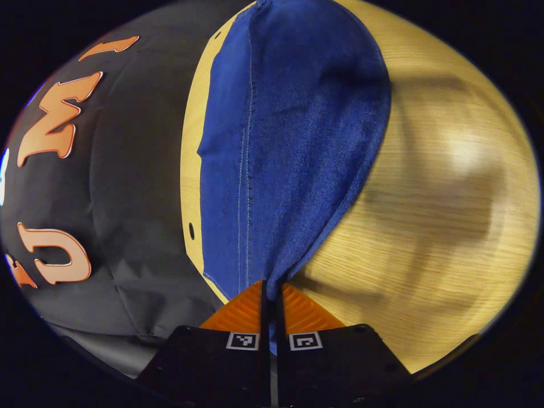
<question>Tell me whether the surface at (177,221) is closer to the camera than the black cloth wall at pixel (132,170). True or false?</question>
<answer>false</answer>
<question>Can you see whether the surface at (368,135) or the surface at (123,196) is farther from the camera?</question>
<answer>Of the pair the surface at (368,135) and the surface at (123,196), the one farther out is the surface at (123,196).</answer>
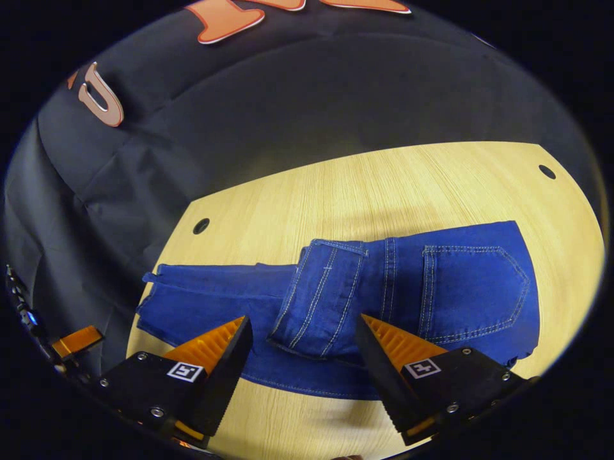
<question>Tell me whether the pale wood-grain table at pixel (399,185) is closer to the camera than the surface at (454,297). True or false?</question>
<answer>false</answer>
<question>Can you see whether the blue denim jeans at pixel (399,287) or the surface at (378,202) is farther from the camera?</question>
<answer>Of the pair the blue denim jeans at pixel (399,287) and the surface at (378,202), the one farther out is the surface at (378,202).</answer>
